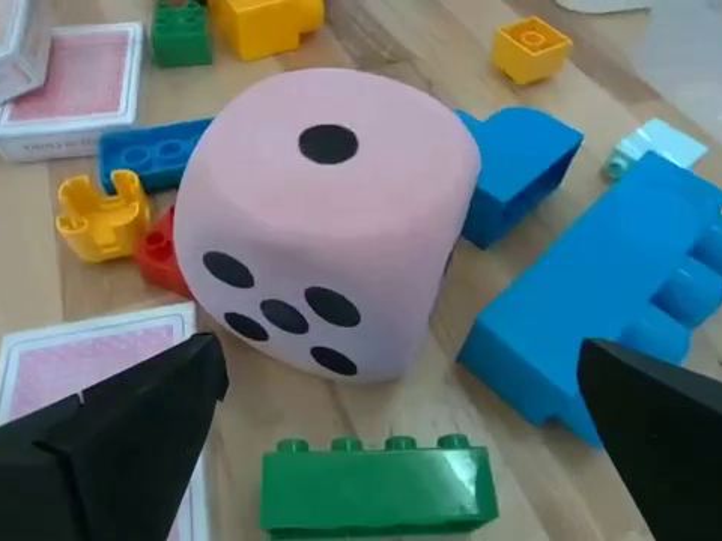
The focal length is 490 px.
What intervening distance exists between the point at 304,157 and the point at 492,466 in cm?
12.2

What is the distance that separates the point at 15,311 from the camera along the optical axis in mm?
193

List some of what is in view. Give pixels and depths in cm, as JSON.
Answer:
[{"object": "pink die", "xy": [319, 239], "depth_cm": 12.4}]

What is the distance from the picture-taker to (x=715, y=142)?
0.905 ft

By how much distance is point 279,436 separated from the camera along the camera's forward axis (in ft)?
0.56

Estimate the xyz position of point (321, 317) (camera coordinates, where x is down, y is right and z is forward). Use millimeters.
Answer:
(14, -12, 143)

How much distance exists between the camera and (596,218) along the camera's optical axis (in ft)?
0.64

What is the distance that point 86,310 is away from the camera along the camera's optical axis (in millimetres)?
195

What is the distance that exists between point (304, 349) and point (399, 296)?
0.05 m

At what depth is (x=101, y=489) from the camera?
0.07 m

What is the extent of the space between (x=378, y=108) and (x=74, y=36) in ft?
0.72

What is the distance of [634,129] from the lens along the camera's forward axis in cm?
28.0

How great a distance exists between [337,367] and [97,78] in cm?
20.3

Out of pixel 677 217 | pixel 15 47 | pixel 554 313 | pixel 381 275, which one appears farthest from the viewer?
pixel 15 47

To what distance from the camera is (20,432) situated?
2.46 inches

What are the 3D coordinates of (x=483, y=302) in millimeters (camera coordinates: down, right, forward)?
(14, 52, 208)

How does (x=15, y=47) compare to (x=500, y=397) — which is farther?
(x=15, y=47)

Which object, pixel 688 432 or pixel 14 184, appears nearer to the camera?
pixel 688 432
